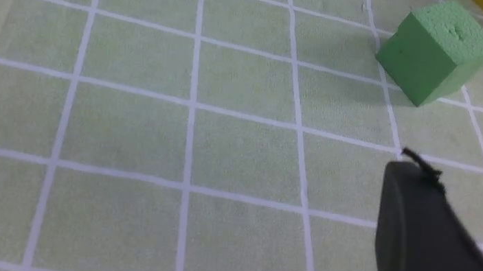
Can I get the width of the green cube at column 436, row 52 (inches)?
1.9 inches

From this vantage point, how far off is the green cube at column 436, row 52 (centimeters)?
28.1 centimeters

